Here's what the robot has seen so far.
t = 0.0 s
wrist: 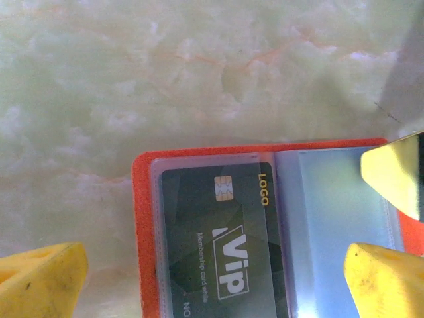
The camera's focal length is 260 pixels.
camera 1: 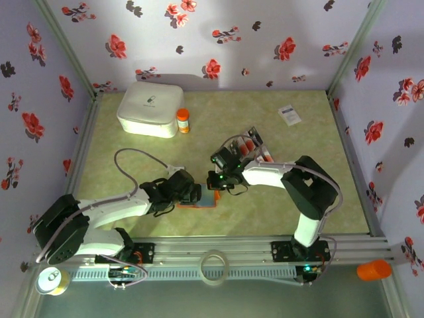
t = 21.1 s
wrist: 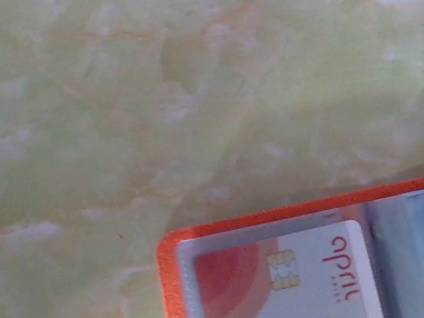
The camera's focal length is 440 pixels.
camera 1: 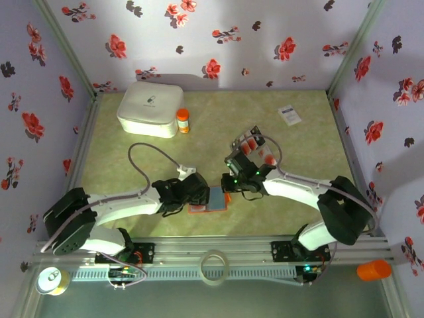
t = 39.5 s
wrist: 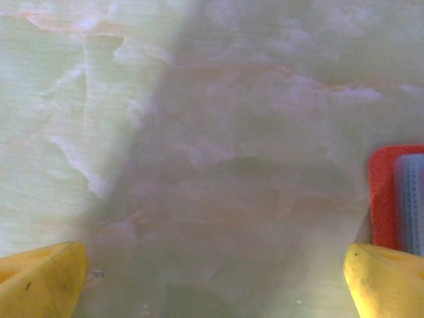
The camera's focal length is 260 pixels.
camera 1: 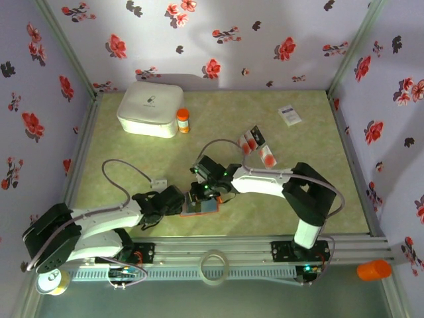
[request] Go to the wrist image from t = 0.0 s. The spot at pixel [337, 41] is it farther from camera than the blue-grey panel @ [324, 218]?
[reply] yes
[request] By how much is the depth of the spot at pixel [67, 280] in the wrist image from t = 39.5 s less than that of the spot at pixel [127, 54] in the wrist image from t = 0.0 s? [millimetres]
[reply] 51
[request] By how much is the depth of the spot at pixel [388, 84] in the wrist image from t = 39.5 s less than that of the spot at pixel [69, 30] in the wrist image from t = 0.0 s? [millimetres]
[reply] 31
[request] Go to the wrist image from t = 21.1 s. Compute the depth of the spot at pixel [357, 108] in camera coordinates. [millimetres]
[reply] 154
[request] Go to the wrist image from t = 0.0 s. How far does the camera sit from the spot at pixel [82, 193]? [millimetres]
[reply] 124
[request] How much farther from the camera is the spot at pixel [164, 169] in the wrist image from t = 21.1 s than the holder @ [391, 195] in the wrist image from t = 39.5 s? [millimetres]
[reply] 53
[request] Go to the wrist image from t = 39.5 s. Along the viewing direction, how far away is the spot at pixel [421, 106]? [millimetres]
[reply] 99
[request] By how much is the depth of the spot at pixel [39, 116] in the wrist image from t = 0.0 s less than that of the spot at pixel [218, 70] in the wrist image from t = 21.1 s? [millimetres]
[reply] 32
